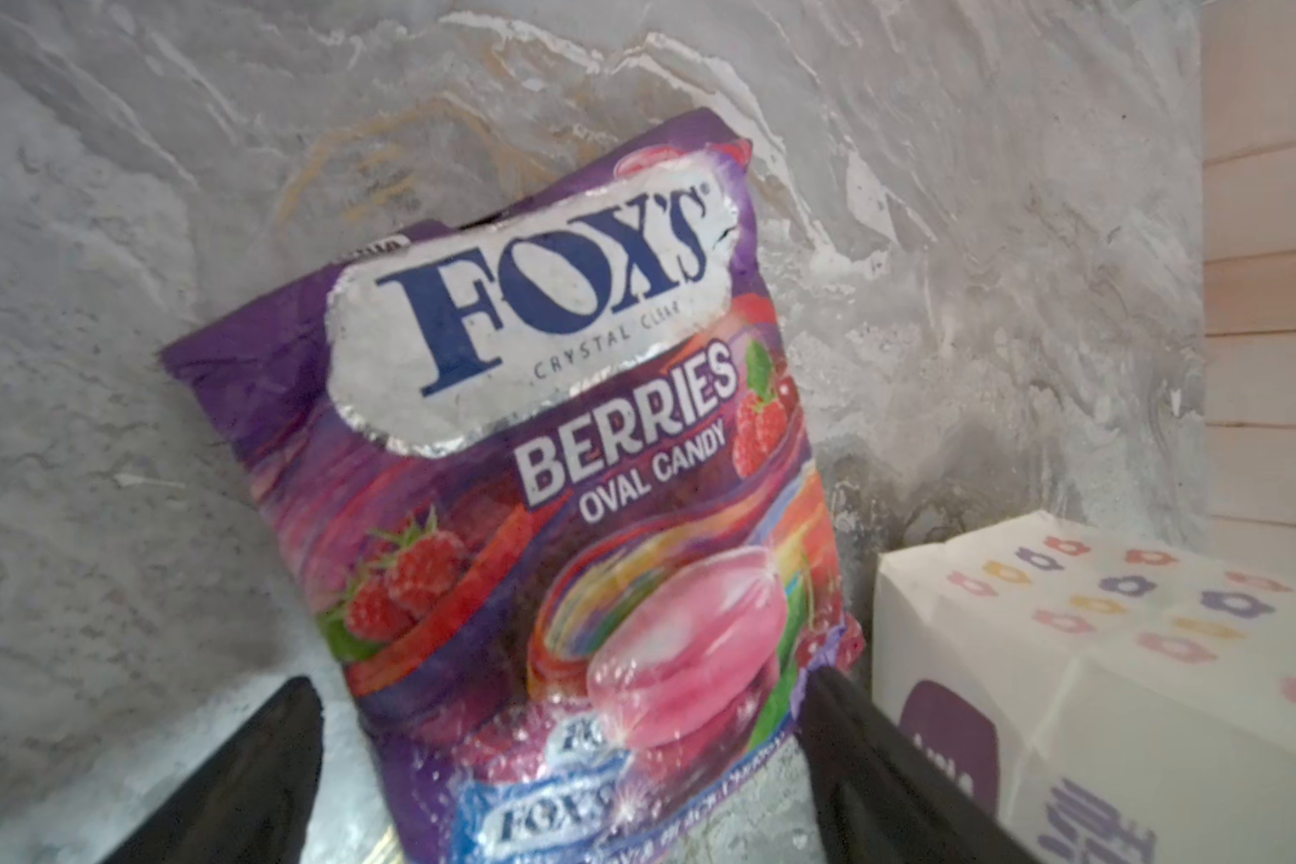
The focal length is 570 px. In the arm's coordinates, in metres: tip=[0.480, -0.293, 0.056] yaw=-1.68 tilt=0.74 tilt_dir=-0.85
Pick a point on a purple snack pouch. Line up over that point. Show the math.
Purple snack pouch: at (505, 414)
Spot straight below the gripper: (563, 695)
Offset right in the image ≈ -0.011 m
Offset up in the image ≈ 0.044 m
Image right, in the arm's axes = (cos(yaw), sin(yaw)) = (cos(-1.68), sin(-1.68)) = (-0.109, -0.994)
Image up, in the arm's axes = (-sin(yaw), cos(yaw)) = (0.994, -0.109)
Move = offset right × image right + offset up × image up = -0.011 × (-0.109, -0.994) + 0.044 × (0.994, -0.109) = (0.045, 0.006) m
Target = tip + move = (0.480, -0.293) + (0.045, 0.006) = (0.525, -0.287) m
Length of the move = √(0.045² + 0.006²) = 0.045 m
Lined up to begin with (within 0.02 m)? 0.045 ≥ 0.02, so no
